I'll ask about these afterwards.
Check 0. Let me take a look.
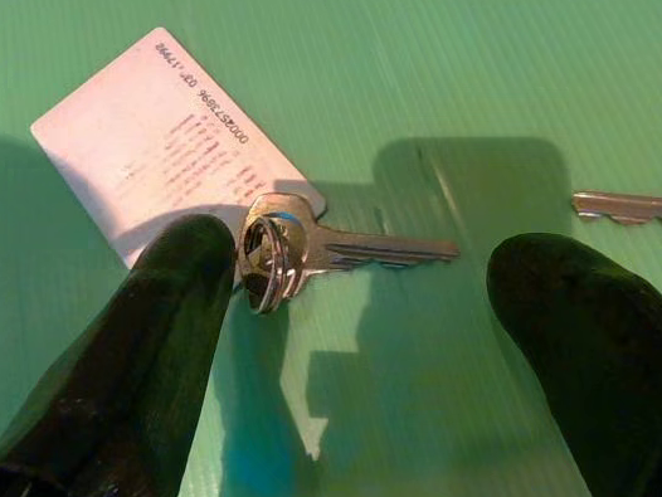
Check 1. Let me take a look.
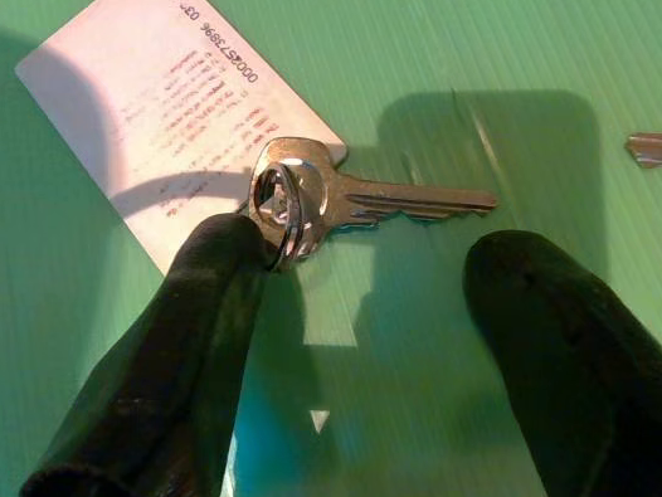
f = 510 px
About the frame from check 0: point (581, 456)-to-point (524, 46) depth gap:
1.9 inches
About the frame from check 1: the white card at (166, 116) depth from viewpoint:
4.7 inches
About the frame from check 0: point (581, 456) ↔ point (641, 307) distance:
1.0 inches
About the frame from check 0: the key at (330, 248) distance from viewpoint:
4.5 inches
